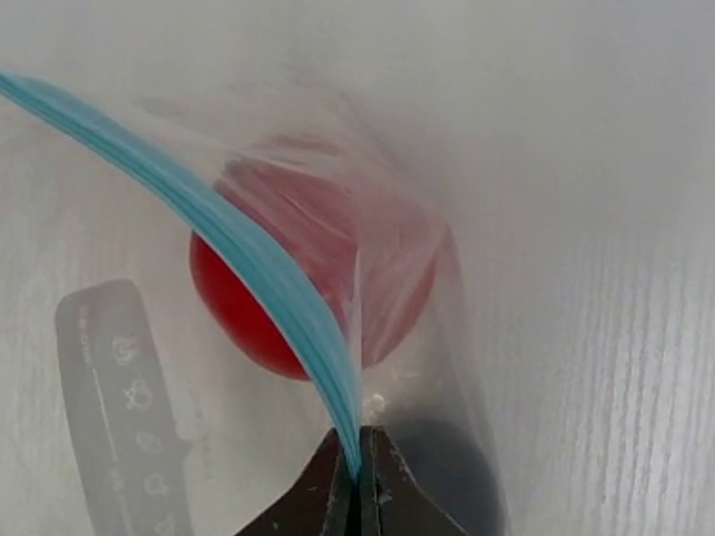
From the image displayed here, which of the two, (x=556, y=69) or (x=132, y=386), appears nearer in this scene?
(x=556, y=69)

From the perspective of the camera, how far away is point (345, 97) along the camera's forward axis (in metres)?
0.284

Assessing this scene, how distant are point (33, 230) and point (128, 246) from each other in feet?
0.136

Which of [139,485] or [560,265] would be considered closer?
[560,265]

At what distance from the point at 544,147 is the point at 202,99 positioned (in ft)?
0.425

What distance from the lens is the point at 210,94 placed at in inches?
11.47

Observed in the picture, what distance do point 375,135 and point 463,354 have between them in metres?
0.087

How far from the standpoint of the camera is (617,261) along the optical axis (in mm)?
270

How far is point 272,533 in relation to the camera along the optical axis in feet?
0.293

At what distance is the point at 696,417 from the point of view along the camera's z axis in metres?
0.265

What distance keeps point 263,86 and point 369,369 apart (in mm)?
114

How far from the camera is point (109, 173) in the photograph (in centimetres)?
29.5

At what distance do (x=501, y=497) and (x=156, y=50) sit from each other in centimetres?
21.5

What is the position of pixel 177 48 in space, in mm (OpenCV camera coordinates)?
(-68, -83, 293)

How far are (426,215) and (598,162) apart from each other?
6.4cm

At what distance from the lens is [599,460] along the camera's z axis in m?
0.269

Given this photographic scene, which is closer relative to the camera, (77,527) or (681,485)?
(681,485)

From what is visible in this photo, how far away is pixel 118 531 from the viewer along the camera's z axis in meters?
0.296

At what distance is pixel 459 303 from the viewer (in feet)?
0.909

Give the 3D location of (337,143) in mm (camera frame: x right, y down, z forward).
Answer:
(-7, -46, 283)

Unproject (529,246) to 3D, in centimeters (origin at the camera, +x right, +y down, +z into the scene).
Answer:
(6.3, -0.8, 27.4)
